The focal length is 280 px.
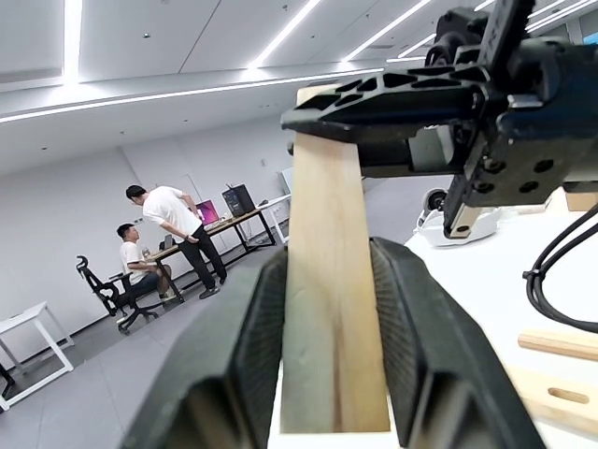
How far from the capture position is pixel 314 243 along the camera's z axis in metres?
0.09

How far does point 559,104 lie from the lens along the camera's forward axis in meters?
0.11

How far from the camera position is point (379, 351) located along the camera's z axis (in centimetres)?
7.8

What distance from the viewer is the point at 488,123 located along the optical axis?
116 mm

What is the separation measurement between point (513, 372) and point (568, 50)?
13.04 inches

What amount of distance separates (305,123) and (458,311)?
0.284 feet

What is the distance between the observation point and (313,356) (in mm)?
78

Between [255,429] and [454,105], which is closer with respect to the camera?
[255,429]

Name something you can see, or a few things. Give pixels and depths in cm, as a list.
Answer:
- wooden strip (333, 337): 8.0 cm

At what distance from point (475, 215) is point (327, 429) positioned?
129 millimetres

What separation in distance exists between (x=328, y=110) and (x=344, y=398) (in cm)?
9.9

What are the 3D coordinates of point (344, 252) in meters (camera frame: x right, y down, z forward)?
(0.010, 0.004, 0.090)

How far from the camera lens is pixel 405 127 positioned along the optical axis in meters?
0.11

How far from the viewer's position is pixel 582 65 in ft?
0.35

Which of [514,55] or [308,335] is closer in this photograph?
[308,335]

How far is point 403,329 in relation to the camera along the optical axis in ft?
0.20

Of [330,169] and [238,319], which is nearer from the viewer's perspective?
[238,319]

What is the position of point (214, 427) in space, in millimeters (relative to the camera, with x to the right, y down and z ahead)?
(-19, 36, 54)
